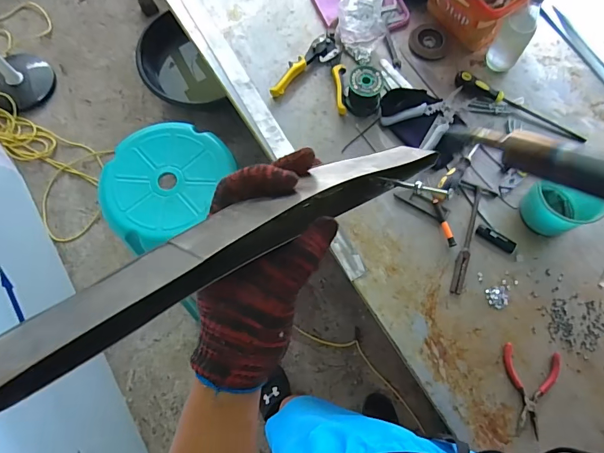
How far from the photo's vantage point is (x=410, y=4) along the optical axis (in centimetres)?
95.9

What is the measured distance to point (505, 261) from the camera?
74.4 centimetres

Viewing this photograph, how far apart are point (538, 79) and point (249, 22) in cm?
65.0

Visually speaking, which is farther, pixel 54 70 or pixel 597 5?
pixel 54 70

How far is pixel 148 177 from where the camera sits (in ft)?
2.914

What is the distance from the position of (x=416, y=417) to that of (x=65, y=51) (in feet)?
6.697

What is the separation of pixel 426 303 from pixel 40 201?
1.565 m

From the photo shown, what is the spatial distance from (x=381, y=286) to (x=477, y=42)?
0.571 meters

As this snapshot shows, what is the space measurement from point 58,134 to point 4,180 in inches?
10.81

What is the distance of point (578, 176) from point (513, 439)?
61.5 centimetres

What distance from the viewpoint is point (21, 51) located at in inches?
76.00

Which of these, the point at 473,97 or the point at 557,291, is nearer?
the point at 557,291

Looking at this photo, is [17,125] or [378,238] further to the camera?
[17,125]

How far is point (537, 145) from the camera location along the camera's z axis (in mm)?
222

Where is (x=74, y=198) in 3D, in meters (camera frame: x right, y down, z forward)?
(-0.856, -0.101, 1.665)

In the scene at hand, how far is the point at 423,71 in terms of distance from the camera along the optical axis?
0.881 metres

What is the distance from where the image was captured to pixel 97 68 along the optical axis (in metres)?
1.845

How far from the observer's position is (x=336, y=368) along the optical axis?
1407 millimetres

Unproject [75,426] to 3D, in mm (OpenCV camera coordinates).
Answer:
(-559, 504, 1062)

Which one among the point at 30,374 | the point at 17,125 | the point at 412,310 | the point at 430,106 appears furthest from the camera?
the point at 17,125

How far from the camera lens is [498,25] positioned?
830mm

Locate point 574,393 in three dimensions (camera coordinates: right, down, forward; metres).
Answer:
(0.482, 0.296, 0.662)

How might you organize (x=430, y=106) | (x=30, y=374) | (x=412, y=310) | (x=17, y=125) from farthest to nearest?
1. (x=17, y=125)
2. (x=430, y=106)
3. (x=412, y=310)
4. (x=30, y=374)
